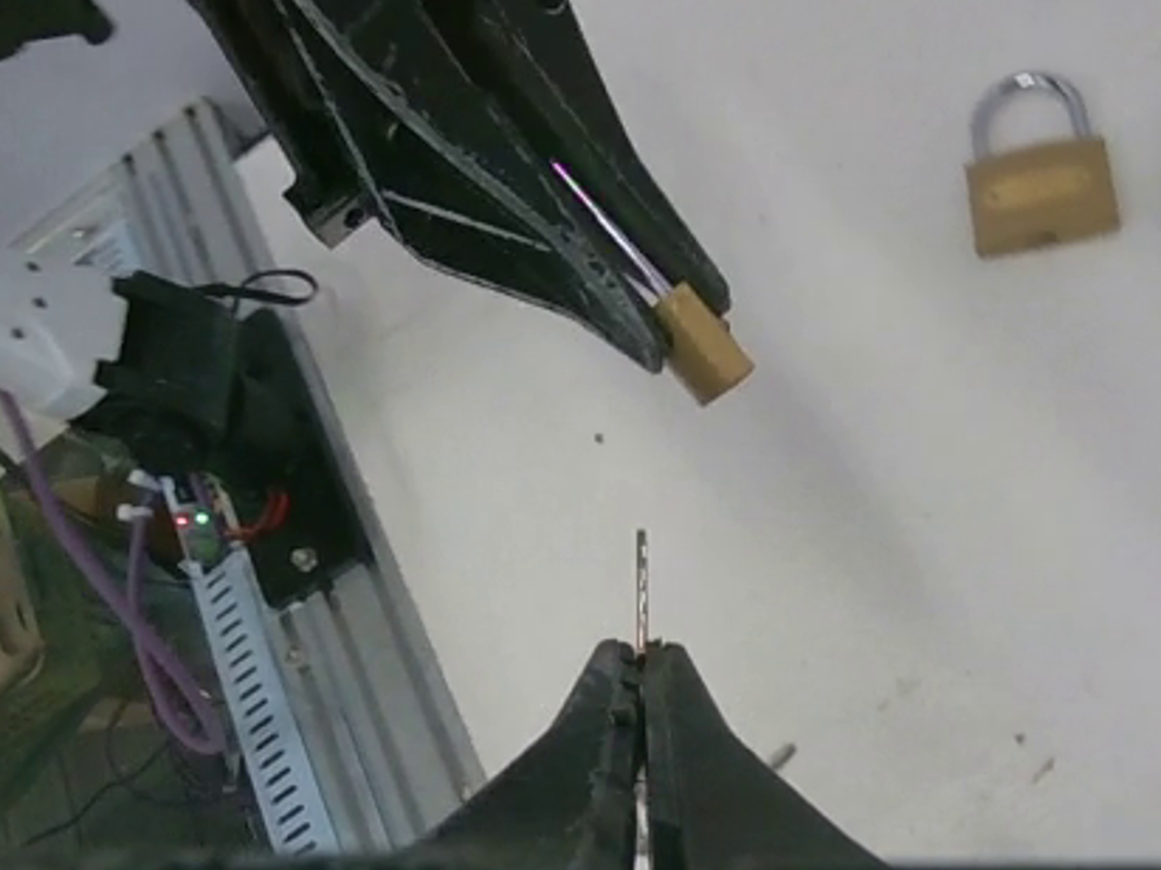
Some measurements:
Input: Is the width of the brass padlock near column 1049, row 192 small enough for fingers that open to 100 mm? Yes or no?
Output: yes
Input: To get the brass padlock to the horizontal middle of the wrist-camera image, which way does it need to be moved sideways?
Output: left
